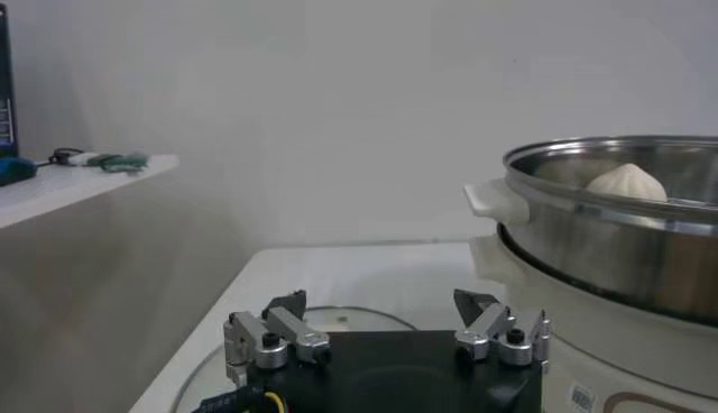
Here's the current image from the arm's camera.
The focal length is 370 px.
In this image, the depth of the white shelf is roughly 16.6 in.
